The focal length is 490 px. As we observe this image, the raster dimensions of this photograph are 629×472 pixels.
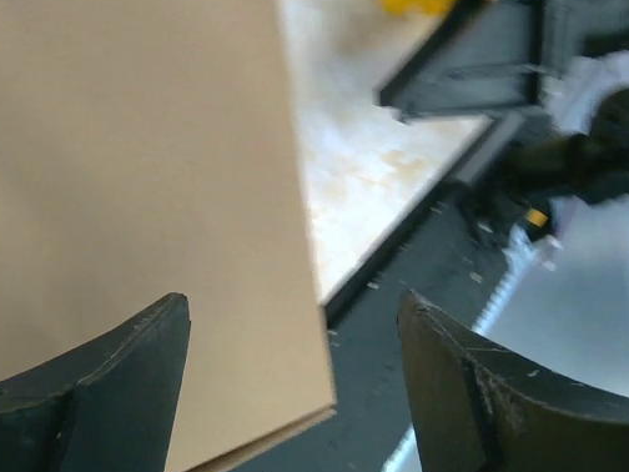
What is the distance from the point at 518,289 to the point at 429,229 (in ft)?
0.488

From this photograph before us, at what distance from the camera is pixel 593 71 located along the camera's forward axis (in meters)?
0.660

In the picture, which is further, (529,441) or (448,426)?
(448,426)

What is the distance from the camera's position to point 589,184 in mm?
427

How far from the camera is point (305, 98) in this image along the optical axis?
356 millimetres

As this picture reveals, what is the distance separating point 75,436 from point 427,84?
0.844 feet

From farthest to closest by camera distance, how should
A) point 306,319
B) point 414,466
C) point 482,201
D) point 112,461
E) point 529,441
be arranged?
point 482,201 > point 414,466 > point 306,319 > point 112,461 > point 529,441

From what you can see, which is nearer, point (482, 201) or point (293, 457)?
point (293, 457)

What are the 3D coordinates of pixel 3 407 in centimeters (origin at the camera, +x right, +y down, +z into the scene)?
(-4.0, 2.2, 6.0)

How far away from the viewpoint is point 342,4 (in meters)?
0.385

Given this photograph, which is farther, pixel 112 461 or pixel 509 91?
pixel 509 91

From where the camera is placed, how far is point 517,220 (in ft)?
1.631

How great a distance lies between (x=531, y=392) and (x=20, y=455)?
71 mm

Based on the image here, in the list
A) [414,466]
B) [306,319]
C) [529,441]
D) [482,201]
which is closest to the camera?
[529,441]

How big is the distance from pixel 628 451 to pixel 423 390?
0.073 metres

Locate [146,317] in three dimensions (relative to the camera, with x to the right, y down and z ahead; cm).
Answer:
(-4.1, 2.0, 11.7)

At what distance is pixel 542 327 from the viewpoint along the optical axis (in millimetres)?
535

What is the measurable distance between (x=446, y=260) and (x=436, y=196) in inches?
2.26

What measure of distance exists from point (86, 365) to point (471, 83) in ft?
0.841

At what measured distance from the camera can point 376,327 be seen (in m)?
0.382

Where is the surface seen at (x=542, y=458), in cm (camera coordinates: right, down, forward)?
(2.9, 2.9, 6.3)

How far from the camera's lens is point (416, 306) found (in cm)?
12.9

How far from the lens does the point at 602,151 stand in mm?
411
